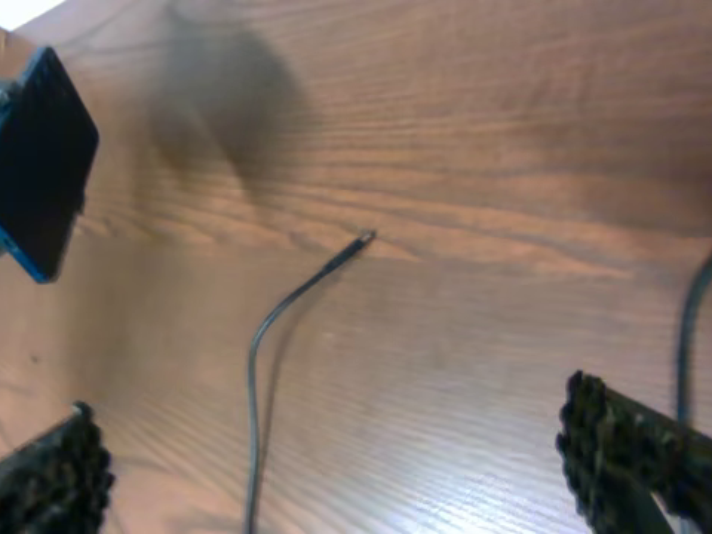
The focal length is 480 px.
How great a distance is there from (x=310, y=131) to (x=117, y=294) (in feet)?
0.831

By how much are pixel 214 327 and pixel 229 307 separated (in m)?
0.021

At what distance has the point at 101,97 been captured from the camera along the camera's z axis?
546 millimetres

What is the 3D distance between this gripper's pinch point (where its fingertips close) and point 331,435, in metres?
0.211

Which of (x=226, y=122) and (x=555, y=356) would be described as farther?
(x=226, y=122)

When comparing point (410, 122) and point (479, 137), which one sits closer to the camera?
point (479, 137)

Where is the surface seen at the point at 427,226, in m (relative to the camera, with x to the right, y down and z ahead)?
(0.042, -0.024, 0.288)

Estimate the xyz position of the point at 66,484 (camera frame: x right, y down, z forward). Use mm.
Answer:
(-51, 38, 81)

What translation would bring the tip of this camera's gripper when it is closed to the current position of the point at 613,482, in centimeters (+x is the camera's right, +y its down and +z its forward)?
(4.8, -0.1, -1.7)

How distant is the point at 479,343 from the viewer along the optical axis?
0.849 feet

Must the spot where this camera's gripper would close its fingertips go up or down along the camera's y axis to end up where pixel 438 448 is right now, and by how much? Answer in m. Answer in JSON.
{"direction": "down", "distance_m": 0.062}

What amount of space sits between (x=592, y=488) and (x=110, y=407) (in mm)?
436

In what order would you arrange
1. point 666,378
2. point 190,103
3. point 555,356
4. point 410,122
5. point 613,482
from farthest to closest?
point 190,103 > point 410,122 > point 555,356 > point 666,378 > point 613,482

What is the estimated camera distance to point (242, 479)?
0.324 m

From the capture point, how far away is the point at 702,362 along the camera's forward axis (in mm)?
210

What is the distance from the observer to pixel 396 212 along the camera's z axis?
0.988 ft

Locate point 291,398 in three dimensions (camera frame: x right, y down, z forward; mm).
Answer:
(-43, 87, 315)

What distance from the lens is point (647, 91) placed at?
241 mm

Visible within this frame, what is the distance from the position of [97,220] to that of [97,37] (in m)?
0.265

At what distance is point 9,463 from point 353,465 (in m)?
0.235

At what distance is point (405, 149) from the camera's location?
30.7 centimetres

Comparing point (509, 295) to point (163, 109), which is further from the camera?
point (163, 109)

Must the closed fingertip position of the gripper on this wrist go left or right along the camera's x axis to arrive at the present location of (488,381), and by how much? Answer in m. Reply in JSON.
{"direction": "right", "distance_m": 0.075}

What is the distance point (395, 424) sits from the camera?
27.4 cm

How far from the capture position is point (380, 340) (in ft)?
0.951

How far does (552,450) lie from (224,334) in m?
0.233

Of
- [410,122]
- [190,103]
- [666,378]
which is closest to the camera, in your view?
[666,378]
